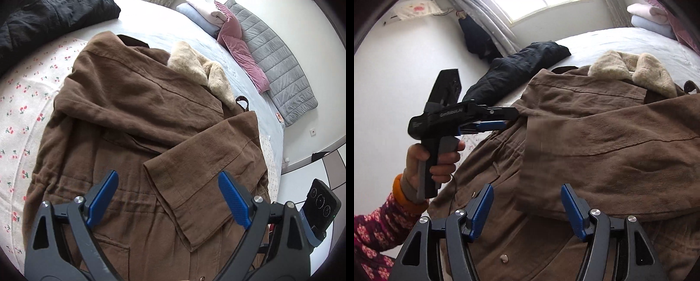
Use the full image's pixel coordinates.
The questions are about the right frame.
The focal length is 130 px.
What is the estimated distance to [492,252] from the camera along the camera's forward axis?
0.164 metres

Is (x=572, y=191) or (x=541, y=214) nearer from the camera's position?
(x=572, y=191)

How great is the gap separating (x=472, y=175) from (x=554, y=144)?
20.2 cm

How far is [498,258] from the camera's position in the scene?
0.154m

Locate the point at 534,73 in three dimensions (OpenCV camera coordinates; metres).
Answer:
(0.029, -0.340, 0.518)

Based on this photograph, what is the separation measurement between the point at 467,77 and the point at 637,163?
1732mm

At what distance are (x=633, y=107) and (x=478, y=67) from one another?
1.900 meters

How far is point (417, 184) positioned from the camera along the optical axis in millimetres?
148

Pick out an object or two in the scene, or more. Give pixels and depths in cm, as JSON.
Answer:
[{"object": "coat", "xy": [602, 140], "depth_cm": 18.5}, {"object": "folded sleeve", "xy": [591, 177], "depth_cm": 16.9}]

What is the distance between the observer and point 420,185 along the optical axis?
0.490 ft

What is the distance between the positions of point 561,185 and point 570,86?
247 millimetres

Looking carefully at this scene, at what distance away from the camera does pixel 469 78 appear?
4.440 feet

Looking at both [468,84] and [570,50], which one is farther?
[468,84]

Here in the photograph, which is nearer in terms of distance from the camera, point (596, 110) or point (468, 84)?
point (596, 110)

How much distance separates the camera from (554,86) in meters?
0.315

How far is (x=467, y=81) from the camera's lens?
1314 millimetres

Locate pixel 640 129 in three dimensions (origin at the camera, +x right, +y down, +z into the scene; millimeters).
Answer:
(166, -31, 142)

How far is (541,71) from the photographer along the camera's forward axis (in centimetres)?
36.4
